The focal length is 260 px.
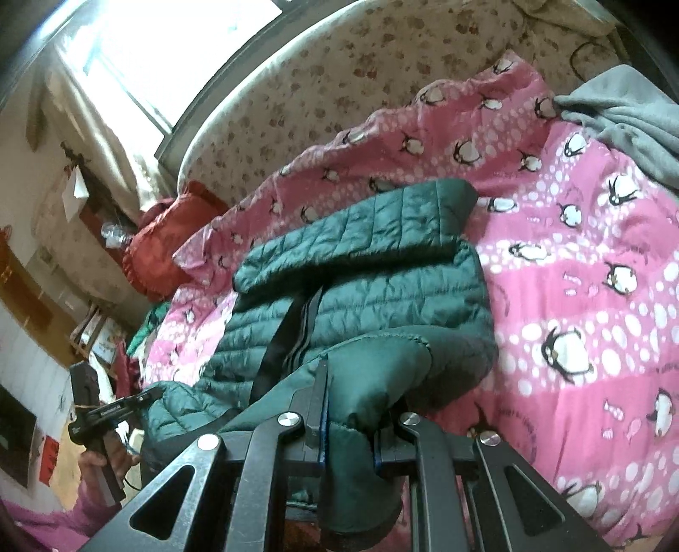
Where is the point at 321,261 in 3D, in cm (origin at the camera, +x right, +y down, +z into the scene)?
(-2.9, -5.4, 35.5)

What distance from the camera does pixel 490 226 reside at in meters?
0.320

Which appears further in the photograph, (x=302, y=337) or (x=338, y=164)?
(x=338, y=164)

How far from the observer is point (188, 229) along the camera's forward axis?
2.436ft

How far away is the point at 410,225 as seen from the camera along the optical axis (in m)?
0.312

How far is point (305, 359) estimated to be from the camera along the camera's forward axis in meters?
0.286

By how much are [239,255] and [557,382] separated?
31.35 inches

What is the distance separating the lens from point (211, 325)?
622 millimetres

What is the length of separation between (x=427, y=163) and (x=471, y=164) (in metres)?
0.084

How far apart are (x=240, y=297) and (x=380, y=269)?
0.982 feet

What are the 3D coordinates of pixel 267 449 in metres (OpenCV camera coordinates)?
(-0.022, 0.043, 0.065)

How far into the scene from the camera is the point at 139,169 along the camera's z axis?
2.882ft

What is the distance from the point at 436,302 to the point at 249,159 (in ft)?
2.157

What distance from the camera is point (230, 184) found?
0.702 meters

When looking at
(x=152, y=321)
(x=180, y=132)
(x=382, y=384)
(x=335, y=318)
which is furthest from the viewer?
(x=180, y=132)

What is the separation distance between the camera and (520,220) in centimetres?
29.5

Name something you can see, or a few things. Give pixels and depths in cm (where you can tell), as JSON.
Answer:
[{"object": "bright window", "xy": [170, 47]}, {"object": "jacket", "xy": [374, 272], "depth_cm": 32.8}, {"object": "grey garment", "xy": [628, 119]}, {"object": "red cushion", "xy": [166, 251], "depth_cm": 71.9}]

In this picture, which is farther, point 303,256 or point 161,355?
point 161,355
